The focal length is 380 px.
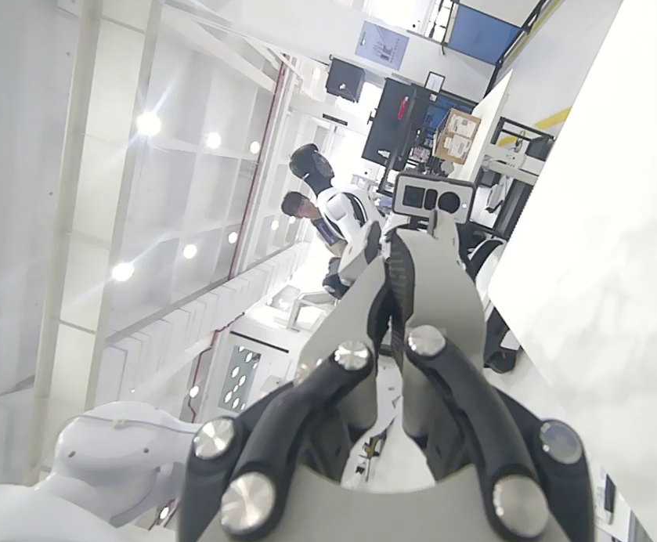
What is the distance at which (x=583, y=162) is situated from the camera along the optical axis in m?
0.387

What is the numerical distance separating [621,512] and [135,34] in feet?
15.749

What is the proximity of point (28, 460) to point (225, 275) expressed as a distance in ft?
10.219

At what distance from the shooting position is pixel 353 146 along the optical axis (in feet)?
17.861

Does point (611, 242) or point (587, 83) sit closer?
point (611, 242)

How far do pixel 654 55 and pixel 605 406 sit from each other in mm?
369

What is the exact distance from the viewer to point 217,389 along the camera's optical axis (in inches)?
241.22

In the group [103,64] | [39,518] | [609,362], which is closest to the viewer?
[609,362]

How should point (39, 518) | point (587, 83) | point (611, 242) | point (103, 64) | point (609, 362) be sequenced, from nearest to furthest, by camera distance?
point (609, 362)
point (611, 242)
point (39, 518)
point (587, 83)
point (103, 64)

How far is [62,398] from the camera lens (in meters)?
4.810

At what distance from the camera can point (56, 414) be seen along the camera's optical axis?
15.996ft

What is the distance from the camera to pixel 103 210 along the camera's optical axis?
419.1cm

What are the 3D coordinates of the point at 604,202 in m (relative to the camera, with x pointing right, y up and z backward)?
(0.295, 0.074, -0.318)

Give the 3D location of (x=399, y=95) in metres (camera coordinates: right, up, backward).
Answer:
(0.710, 1.637, -3.114)

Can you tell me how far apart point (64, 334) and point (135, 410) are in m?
4.848

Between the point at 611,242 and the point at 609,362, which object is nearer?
the point at 609,362

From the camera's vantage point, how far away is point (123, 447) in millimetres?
480

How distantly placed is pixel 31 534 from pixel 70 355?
509.2cm

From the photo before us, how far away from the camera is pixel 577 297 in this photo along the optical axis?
31.6 cm

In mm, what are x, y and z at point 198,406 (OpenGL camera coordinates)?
(-1921, -2123, -6198)

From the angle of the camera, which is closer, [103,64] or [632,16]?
[632,16]

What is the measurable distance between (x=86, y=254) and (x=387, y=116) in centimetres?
351.5

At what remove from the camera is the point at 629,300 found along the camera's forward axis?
0.798 feet
